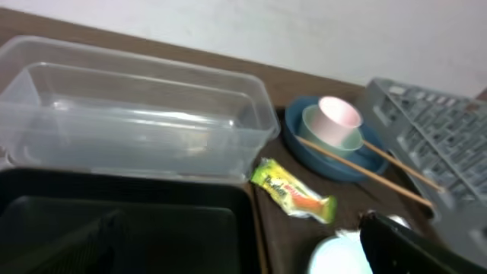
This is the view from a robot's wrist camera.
Query: How far ahead, along the approach direction, is the snack wrapper @ (298,200) from the gripper fingers? (Unit: centimetres) Format: JSON
Result: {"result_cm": 22.2}
Query: How far ahead, along the approach direction, is the pink cup @ (342,114) from the gripper fingers? (Unit: centimetres) Format: JSON
Result: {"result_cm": 34.0}
Query: In which direction and by how much should the end effector translate sideways to align with the snack wrapper @ (298,200)? (Unit: centimetres) Format: JSON Use signs: + is right.
Result: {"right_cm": 8.1}
Query: to reach the pink cup @ (342,114) do the jaws go right? Format: JSON
Result: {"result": true}
